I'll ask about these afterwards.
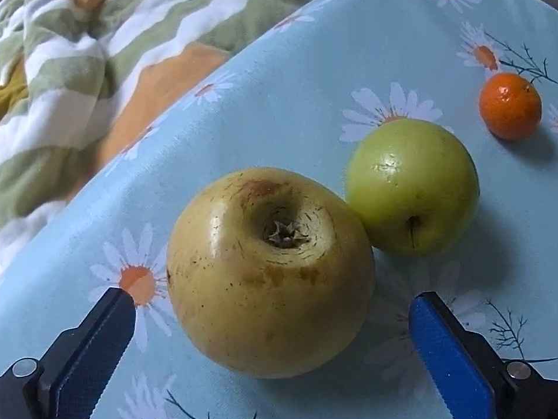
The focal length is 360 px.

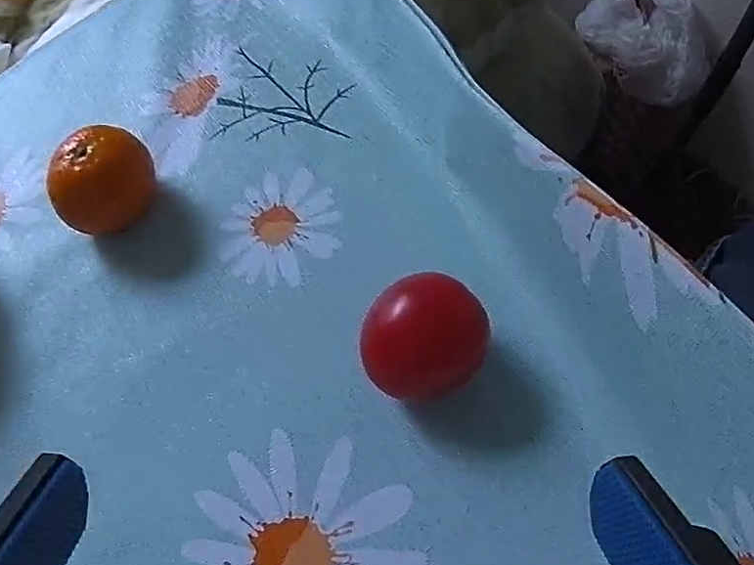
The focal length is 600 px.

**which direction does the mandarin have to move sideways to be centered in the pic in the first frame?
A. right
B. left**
B. left

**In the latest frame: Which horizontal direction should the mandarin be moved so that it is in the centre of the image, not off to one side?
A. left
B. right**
B. right

